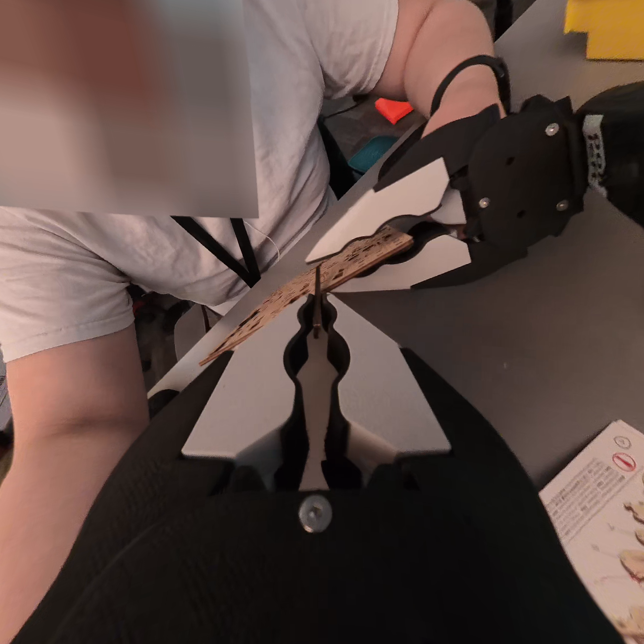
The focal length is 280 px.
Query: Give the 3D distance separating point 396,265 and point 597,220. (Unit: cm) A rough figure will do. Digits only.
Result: 17
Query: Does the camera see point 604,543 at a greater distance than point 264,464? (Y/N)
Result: Y.
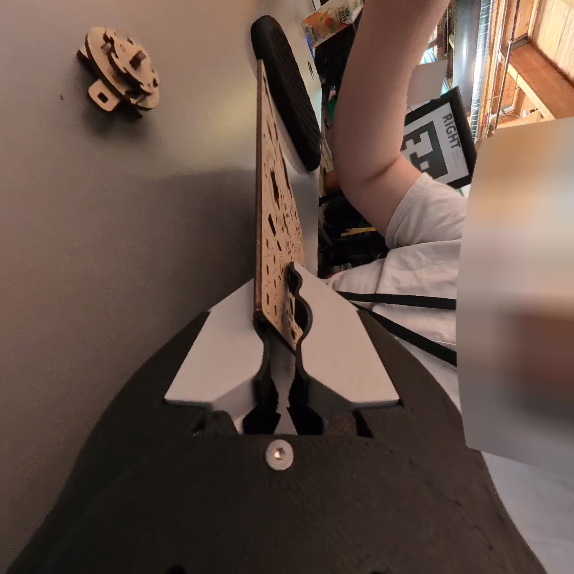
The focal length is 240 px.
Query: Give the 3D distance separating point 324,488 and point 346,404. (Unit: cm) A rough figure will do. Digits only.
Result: 2
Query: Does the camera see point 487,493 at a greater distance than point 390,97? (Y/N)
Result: N.
